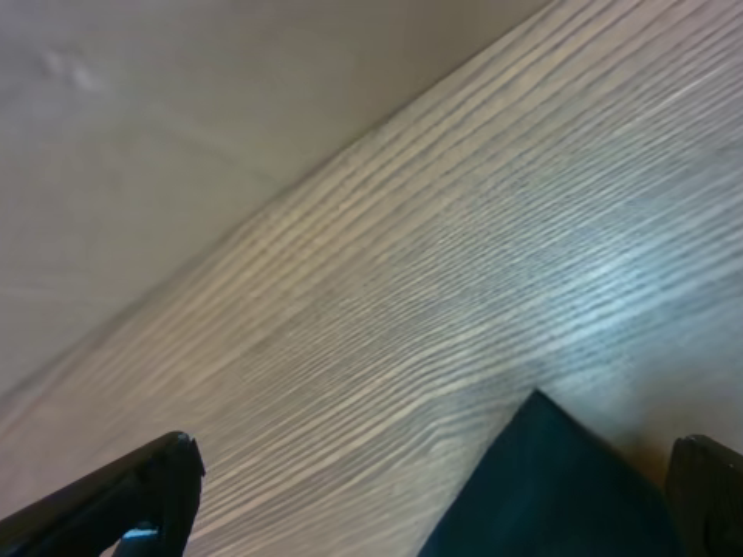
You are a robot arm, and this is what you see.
The distance from the fingertips to the black fabric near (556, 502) is 15 cm.
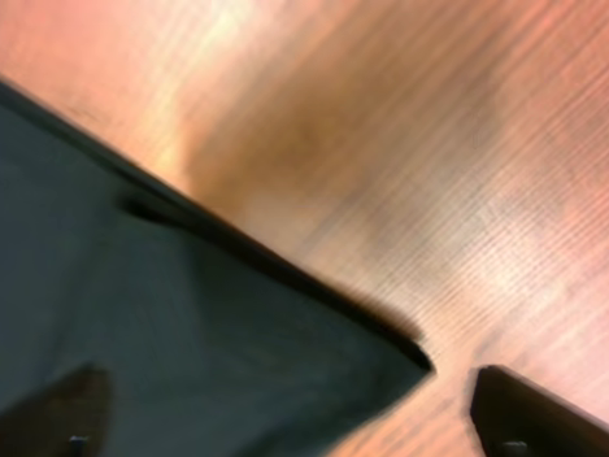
The distance from the fingertips to the black fabric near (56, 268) is 14 cm.
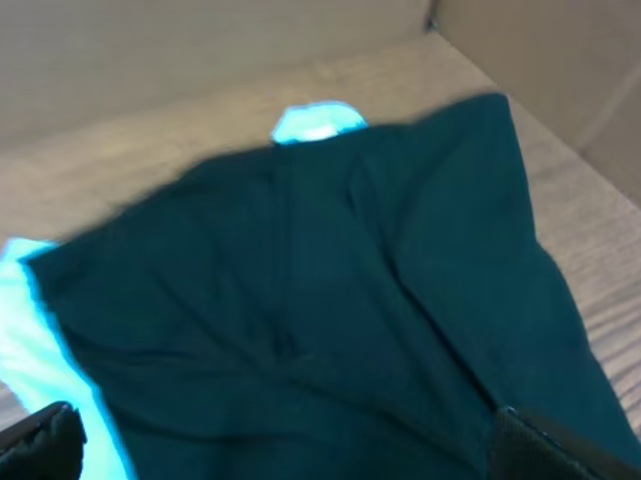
The distance from the fingertips to the black fabric near (313, 309) is 14 cm.
